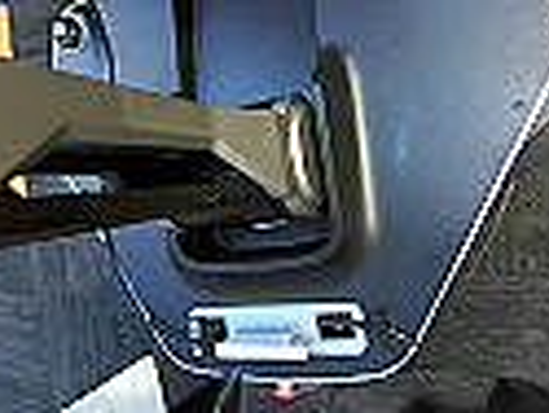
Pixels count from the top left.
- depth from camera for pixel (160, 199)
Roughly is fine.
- 10 in
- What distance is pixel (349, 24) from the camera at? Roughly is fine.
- 16 in
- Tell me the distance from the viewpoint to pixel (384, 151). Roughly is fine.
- 15 in
